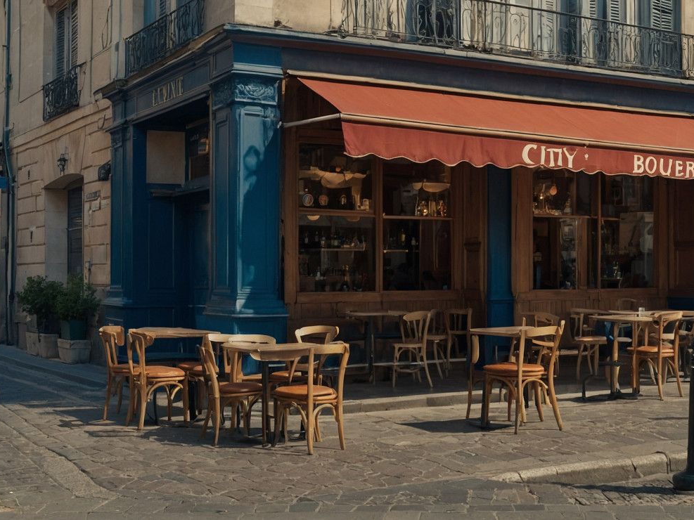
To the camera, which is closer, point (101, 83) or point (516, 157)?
point (516, 157)

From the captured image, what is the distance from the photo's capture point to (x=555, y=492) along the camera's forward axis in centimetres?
614

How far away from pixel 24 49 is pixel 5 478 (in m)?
12.0

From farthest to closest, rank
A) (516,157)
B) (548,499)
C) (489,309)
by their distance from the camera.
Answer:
(489,309) > (516,157) > (548,499)

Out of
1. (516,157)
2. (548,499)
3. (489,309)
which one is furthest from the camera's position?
(489,309)

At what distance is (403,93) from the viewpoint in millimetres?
10425

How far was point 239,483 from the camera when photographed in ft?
20.8

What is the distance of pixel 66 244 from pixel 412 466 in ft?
34.4

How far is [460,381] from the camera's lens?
36.1ft

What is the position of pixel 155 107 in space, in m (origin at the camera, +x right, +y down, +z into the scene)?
(-2.40, -1.92, 11.79)

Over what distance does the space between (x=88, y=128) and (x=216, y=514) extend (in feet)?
32.2

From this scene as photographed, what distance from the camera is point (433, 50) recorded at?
10675 mm

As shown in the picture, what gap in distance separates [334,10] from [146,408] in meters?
4.76

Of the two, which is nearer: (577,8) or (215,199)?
(215,199)

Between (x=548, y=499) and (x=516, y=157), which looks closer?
(x=548, y=499)

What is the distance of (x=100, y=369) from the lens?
501 inches

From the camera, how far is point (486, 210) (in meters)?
11.9

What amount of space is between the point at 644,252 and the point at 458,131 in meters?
5.40

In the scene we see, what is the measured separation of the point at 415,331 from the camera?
443 inches

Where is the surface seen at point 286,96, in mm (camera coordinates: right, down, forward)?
(-682, -1846, 10550)

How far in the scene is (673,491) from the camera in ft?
20.2

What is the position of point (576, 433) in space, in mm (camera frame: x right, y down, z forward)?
(1959, 1488, 7928)

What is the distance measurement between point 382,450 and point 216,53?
16.3 feet
